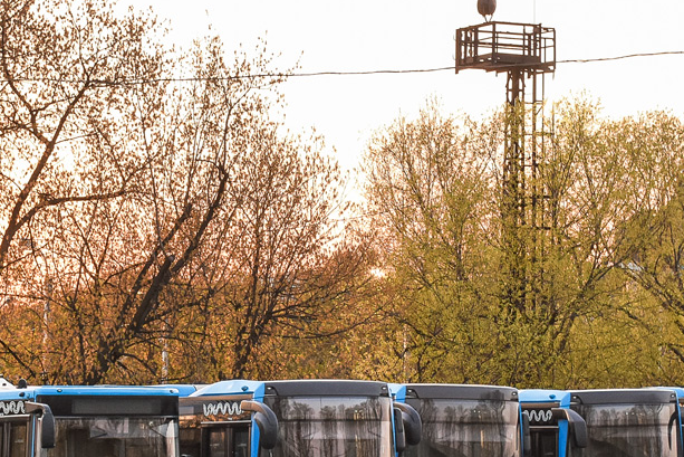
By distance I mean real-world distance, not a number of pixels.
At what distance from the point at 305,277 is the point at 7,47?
32.5 ft

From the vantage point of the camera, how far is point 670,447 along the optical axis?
34632 mm

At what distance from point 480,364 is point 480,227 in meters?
5.00

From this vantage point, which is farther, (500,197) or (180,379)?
(500,197)

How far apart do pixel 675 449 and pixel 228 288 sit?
1338 cm

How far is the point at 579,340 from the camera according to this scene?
56.2 m

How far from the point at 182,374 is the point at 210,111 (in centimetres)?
583

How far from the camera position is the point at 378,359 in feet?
178

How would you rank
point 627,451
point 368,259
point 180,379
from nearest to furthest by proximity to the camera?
point 627,451 < point 180,379 < point 368,259

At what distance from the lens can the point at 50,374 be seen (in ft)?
135

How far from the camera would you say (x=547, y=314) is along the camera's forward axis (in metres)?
56.5

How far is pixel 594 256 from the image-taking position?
58025mm

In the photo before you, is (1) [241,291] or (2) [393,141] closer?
(1) [241,291]

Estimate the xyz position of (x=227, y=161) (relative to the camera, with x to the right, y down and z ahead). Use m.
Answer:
(-2.55, -1.49, 43.94)

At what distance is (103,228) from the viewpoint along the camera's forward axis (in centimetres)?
4171

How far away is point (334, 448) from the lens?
30376 millimetres

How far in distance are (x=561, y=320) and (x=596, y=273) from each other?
6.03 ft

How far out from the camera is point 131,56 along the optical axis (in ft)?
137

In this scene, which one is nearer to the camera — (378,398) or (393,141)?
(378,398)

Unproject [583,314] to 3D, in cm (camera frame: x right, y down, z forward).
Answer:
(691, 246, 5661)

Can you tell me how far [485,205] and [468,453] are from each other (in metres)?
27.8

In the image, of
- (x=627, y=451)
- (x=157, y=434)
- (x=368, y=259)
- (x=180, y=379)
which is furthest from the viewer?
(x=368, y=259)

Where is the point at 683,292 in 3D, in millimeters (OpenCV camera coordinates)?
(9997, 1862, 57742)
